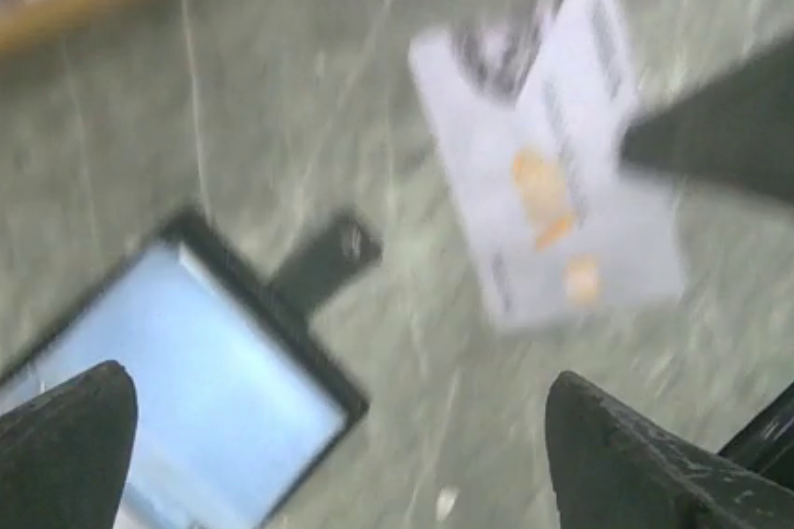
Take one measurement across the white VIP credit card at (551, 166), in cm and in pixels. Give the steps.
Actual size ~ 8.2 cm
Edges: (512, 18), (590, 312)
Size in pixels = sqrt((590 - 512)**2 + (312 - 18)**2) = 304 px
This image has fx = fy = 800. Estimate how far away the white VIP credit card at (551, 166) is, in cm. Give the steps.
Distance from the camera = focal length * actual size / size in pixels = 800 * 8.2 / 304 = 21.6 cm
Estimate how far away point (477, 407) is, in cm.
33.5
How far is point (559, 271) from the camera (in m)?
0.222
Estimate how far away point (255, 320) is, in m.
0.290
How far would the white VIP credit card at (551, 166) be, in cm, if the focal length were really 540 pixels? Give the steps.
Distance from the camera = focal length * actual size / size in pixels = 540 * 8.2 / 304 = 14.6 cm
